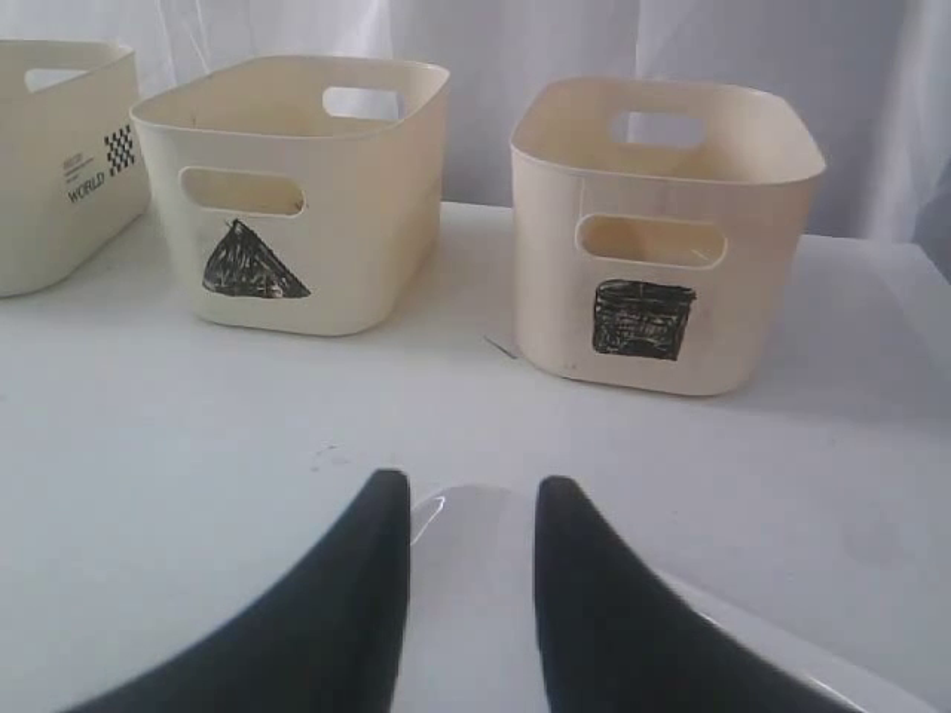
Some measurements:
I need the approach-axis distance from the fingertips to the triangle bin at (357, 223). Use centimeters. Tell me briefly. Something like 36.5 cm.
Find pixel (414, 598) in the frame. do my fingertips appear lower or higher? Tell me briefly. The fingertips are higher in the frame.
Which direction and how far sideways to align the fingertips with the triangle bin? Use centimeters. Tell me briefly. For the triangle bin: 7.0 cm left.
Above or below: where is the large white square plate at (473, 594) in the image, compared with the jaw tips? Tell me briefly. In the image, the large white square plate at (473, 594) is below the jaw tips.
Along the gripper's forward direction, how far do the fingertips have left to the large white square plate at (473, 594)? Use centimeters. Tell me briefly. 16.7 cm in the pointing direction.
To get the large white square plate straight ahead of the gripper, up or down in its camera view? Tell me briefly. Down, toward the large white square plate.
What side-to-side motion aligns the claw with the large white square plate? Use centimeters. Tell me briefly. For the large white square plate: 0.2 cm right.
